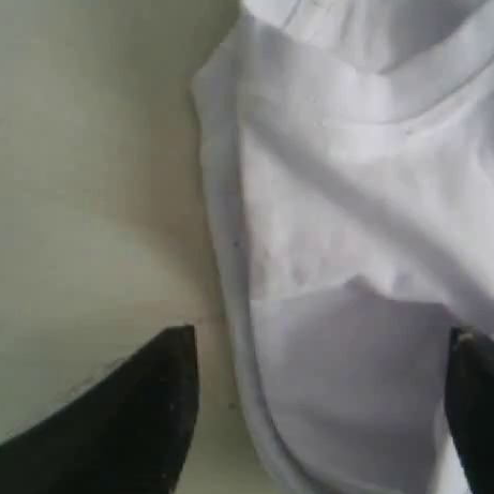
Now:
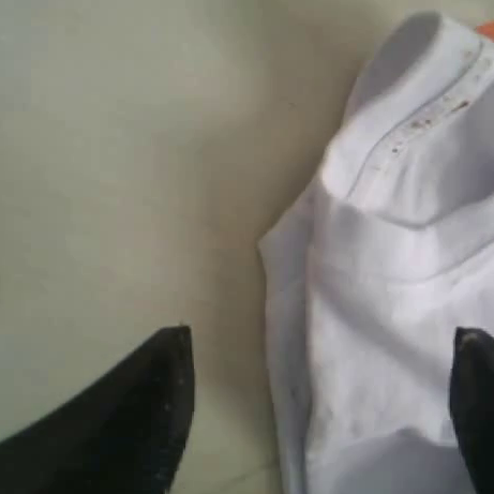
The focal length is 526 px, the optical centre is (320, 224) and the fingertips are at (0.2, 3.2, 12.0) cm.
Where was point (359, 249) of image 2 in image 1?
[290, 78]
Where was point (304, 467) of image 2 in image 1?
[249, 315]
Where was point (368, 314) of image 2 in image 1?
[304, 152]
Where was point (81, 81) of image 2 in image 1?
out of view
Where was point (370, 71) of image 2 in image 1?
out of view
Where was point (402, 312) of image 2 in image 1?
[343, 152]
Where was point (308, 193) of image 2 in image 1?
[236, 27]
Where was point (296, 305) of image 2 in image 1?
[231, 148]
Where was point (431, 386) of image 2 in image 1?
[380, 236]
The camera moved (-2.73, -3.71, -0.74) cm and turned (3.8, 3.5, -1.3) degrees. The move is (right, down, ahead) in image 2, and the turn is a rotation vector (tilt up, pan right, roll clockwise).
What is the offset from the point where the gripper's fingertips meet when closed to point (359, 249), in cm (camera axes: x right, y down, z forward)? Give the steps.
Match in image 1: (290, 78)
Lens distortion: small
Without the rotation = (290, 78) rotated by (-3.8, -3.5, 1.3) degrees = (261, 113)
Disparity in y = 113 - 249 = -136 px
Pixels from centre = 113 - 224 = -111 px
Depth = (focal length · move down - pixels from centre · move ahead) / disparity = (526 · (-3.71) - (-111) · (-0.74)) / (-136) = (-1951.46 - 82.14) / (-136) = -2033.6 / (-136) = 15.0 cm
Right of the camera = (x - centre x) · depth / focal length = (359 - 320) · 15.0 / 526 = 1.1 cm
Down from the camera = (y - centre y) · depth / focal length = (249 - 224) · 15.0 / 526 = 0.7 cm
From the fingertips = (right, down, depth) - fingertips = (1.1, 0.7, 15.0) - (0.2, 3.2, 12.0) = (0.9, -2.5, 3.0) cm
If I closed now, would that point be between the fingertips? no
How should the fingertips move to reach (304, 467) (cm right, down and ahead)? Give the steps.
Match in image 1: (249, 315)
Lens distortion: small
Without the rotation = (249, 315) rotated by (-3.8, -3.5, 1.3) degrees = (212, 351)
Disparity in y = 351 - 467 = -116 px
Pixels from centre = 351 - 224 = 127 px
Depth = (focal length · move down - pixels from centre · move ahead) / disparity = (526 · (-3.71) - 127 · (-0.74)) / (-116) = (-1951.46 - (-93.98)) / (-116) = -1857.48 / (-116) = 16.0 cm
Right of the camera = (x - centre x) · depth / focal length = (304 - 320) · 16.0 / 526 = -0.5 cm
Down from the camera = (y - centre y) · depth / focal length = (467 - 224) · 16.0 / 526 = 7.4 cm
From the fingertips = (right, down, depth) - fingertips = (-0.5, 7.4, 16.0) - (0.2, 3.2, 12.0) = (-0.7, 4.2, 4.0) cm
If I closed now, would that point be between the fingertips? no
